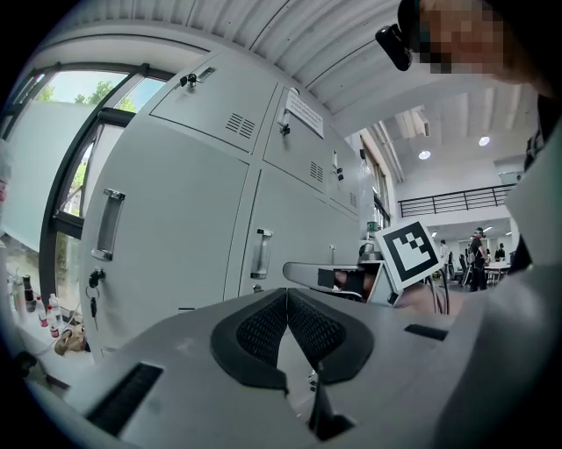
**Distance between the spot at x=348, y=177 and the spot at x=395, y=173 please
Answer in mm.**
6405

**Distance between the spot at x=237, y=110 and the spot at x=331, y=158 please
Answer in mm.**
413

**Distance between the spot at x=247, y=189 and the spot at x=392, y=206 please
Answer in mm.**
6131

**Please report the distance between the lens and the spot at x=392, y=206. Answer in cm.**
445.6

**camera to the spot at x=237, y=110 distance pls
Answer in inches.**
11.0

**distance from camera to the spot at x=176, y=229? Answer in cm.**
18.9

